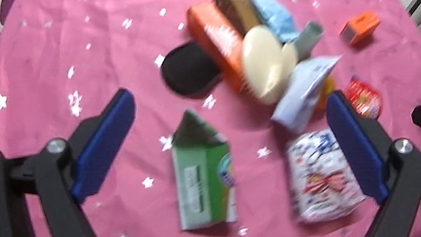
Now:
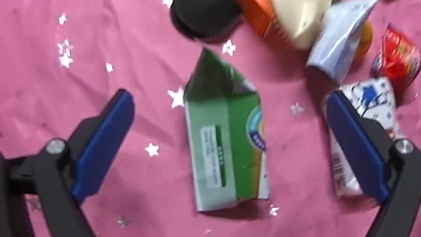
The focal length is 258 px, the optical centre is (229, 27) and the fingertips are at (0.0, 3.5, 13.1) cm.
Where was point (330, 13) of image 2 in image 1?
[296, 71]
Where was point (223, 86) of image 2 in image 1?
[201, 138]
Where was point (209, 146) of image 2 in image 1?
[191, 181]
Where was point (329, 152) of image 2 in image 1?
[288, 187]
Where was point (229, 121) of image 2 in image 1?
[206, 164]
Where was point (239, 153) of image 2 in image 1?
[213, 187]
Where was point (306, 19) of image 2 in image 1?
[272, 80]
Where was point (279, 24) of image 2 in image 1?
[248, 86]
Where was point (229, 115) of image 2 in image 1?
[206, 159]
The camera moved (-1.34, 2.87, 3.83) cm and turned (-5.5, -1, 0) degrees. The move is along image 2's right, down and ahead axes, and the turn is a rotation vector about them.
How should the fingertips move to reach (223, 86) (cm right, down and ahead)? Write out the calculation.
Match in image 1: (201, 138)
Lens distortion: too large to triangulate
Depth ≈ 13.4 cm
Right of the camera = (x - centre x) * depth / focal length = (223 - 229) * 13.4 / 258 = -0.3 cm
Down from the camera = (y - centre y) * depth / focal length = (86 - 27) * 13.4 / 258 = 3.1 cm
From the fingertips = (right, down, depth) - fingertips = (-0.3, 3.1, 13.4) - (0.0, 3.5, 13.1) = (-0.3, -0.4, 0.3) cm
If I closed now, would that point be between the fingertips? yes
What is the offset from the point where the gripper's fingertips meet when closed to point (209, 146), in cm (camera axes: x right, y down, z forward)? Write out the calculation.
Match in image 1: (191, 181)
Lens distortion: too large to triangulate
Depth ≈ 12.6 cm
Right of the camera ≈ -1.1 cm
Down from the camera ≈ 6.3 cm
From the fingertips = (right, down, depth) - fingertips = (-1.1, 6.3, 12.6) - (0.0, 3.5, 13.1) = (-1.1, 2.8, -0.5) cm
If I closed now, would that point be between the fingertips? no
